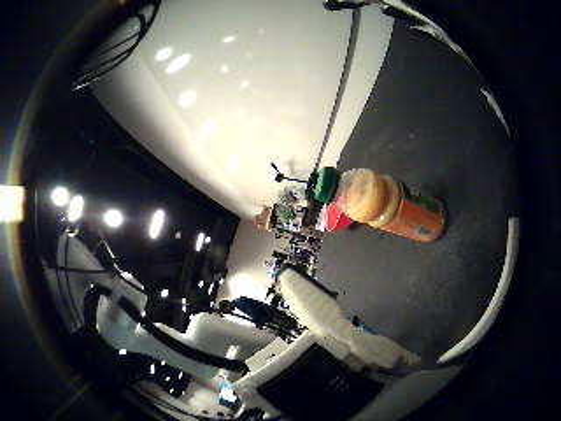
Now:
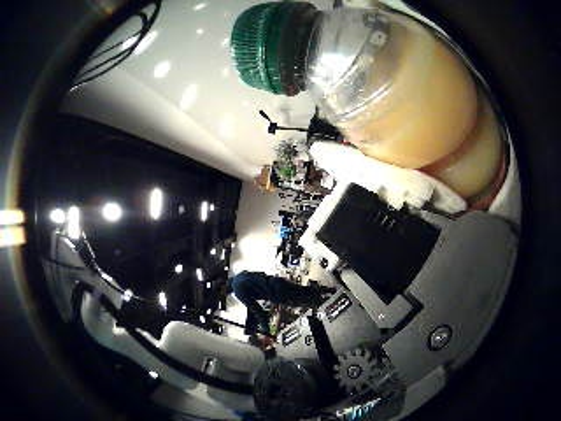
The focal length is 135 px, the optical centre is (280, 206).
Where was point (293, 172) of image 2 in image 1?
[292, 216]
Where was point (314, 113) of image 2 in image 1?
[314, 167]
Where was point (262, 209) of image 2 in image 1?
[255, 251]
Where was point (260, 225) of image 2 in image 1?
[251, 266]
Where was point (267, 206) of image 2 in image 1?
[261, 248]
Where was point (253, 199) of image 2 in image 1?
[248, 239]
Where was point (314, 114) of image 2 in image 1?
[314, 169]
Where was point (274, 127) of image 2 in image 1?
[281, 177]
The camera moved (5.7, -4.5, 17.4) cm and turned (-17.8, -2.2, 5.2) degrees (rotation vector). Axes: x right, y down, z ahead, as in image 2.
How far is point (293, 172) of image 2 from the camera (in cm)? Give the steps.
Match in image 1: (292, 216)
Lens distortion: small
Without the rotation = (292, 216) rotated by (17.8, 2.2, -5.2) degrees = (297, 172)
Disparity in x = 297 - 293 = 4 px, too small to triangulate
Depth ~ 148.8 cm
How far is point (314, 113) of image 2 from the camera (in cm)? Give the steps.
Match in image 1: (314, 167)
Lens distortion: too large to triangulate
Depth ~ 93.4 cm
